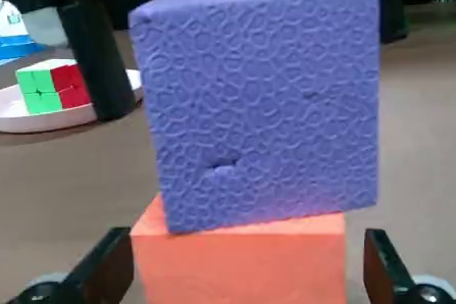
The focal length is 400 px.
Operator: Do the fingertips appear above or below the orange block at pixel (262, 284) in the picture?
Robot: Above
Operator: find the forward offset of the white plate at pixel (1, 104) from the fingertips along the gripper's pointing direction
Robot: ~28.4 centimetres
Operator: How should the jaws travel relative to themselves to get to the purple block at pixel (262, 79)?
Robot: Right: 0.7 centimetres / up: 6.4 centimetres / back: 5.3 centimetres
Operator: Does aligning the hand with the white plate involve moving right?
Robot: Nope
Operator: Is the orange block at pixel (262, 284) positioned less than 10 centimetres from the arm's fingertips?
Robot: Yep
